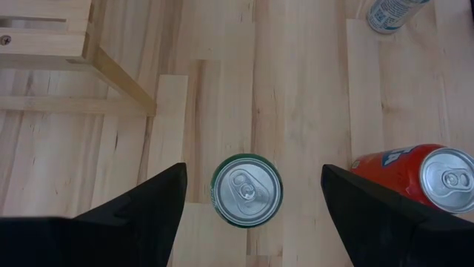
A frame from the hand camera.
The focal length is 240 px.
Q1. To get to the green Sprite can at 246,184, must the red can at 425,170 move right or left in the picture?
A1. Left.

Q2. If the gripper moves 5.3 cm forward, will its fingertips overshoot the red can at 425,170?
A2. No.

